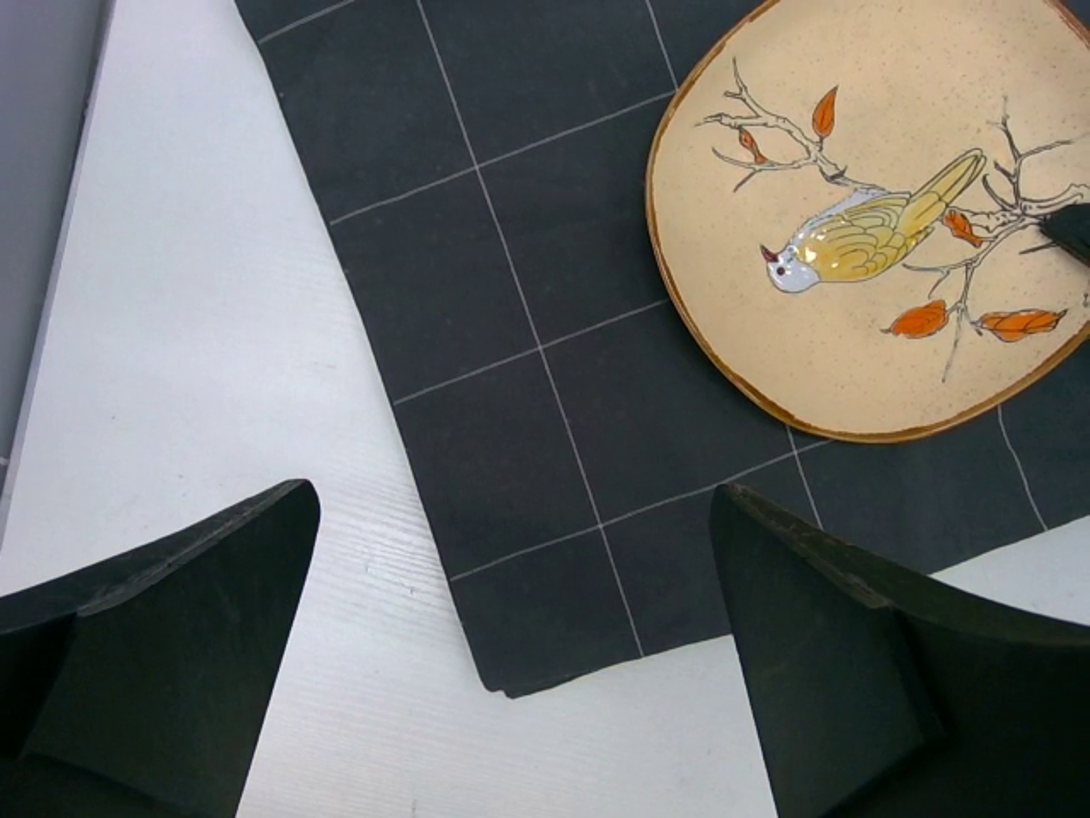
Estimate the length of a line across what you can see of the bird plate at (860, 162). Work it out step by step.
Real size ≈ 17.3 cm
Edges: (649, 220), (1039, 220)
Size in the image = 1039 - 649 = 390 px
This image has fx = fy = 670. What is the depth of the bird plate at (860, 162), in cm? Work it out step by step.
Depth = focal length × real size / size in the image = 670 × 17.3 / 390 = 29.7 cm
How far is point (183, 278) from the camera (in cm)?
31.2
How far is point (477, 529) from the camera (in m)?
0.31
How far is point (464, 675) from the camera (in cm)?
32.0
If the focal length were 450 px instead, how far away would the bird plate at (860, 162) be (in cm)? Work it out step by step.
Depth = focal length × real size / size in the image = 450 × 17.3 / 390 = 20.0 cm
